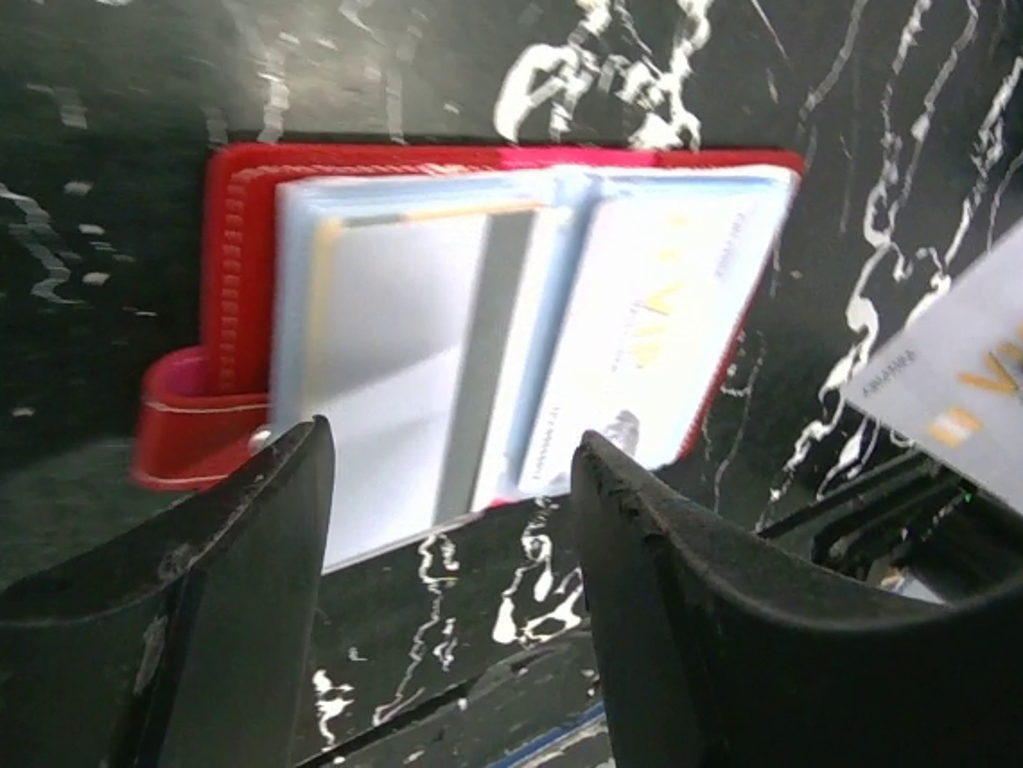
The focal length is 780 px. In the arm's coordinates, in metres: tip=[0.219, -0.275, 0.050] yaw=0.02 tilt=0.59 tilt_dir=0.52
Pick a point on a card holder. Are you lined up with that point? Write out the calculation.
Card holder: at (205, 401)
Spot straight below the gripper: (395, 378)
Gap right in the picture ≈ -0.038 m
Gap up in the picture ≈ 0.007 m, ignoring height (the point only appears below the landing spot because of the viewpoint)
Picture right, in the arm's axes = (cos(yaw), sin(yaw)) = (cos(0.02), sin(0.02)) = (1.000, 0.020)
Picture up, in the arm's axes = (-sin(yaw), cos(yaw)) = (-0.020, 1.000)
Move = gap right * picture right + gap up * picture up = -0.038 * (1.000, 0.020) + 0.007 * (-0.020, 1.000) = (-0.038, 0.006) m
New position = tip + move = (0.219, -0.275) + (-0.038, 0.006) = (0.181, -0.269) m
Length of the move = sqrt((-0.038)^2 + 0.006^2) = 0.038 m
Lined up (within 0.02 m)? 0.038 >= 0.02, so no
